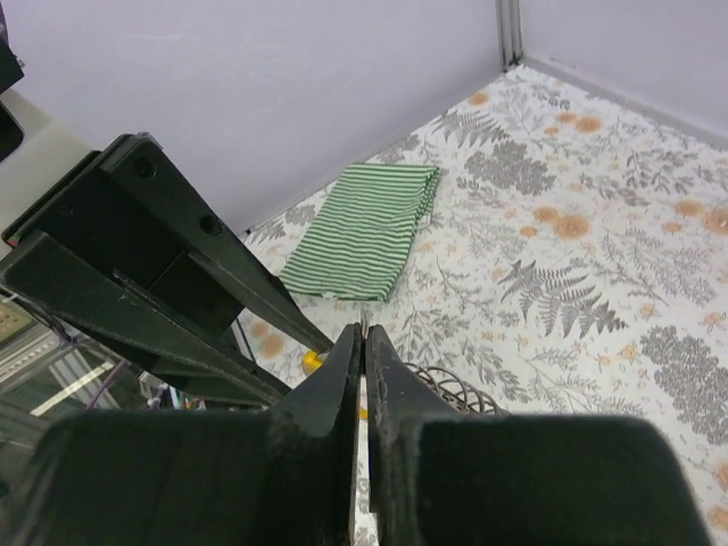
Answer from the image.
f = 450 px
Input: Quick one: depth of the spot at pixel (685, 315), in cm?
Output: about 49.0 centimetres
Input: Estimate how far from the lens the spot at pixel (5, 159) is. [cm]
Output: about 15.7 centimetres
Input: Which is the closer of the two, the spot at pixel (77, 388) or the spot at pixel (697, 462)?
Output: the spot at pixel (697, 462)
